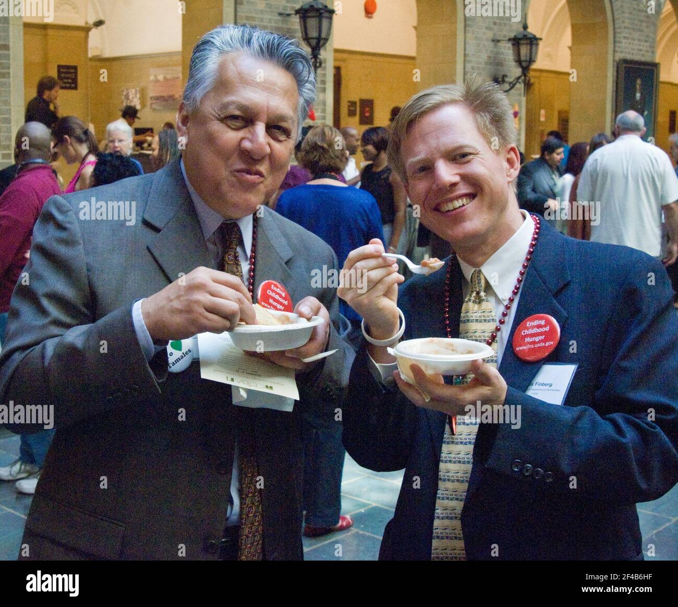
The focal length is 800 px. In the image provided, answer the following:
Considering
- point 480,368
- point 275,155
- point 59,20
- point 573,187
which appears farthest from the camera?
point 59,20

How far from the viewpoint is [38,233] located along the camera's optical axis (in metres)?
1.70

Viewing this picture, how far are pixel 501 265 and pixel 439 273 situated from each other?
20 centimetres

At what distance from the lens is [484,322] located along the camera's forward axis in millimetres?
1882

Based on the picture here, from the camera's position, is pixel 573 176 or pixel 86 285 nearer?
pixel 86 285

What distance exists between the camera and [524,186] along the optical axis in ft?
26.2

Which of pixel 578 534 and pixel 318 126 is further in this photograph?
pixel 318 126

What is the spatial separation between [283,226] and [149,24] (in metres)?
15.1

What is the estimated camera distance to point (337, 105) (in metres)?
16.5

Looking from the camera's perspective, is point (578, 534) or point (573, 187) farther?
point (573, 187)

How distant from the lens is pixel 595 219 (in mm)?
6863

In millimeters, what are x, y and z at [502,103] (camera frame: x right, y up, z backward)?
(395, 482, -1935)

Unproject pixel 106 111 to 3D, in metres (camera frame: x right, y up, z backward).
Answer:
(-4.84, 3.98, -16.67)

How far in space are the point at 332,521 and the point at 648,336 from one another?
2726 mm

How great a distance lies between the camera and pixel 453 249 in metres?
1.97

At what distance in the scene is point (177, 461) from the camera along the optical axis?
1.70 meters

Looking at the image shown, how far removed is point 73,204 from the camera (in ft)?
5.57

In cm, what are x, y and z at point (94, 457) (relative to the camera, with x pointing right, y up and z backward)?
(-51, -32, -168)

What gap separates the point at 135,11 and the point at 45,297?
623 inches

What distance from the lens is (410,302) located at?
2.04 meters

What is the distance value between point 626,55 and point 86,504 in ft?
55.5

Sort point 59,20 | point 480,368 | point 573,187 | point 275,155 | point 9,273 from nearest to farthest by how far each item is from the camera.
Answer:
point 480,368 < point 275,155 < point 9,273 < point 573,187 < point 59,20

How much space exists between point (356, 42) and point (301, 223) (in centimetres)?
1276
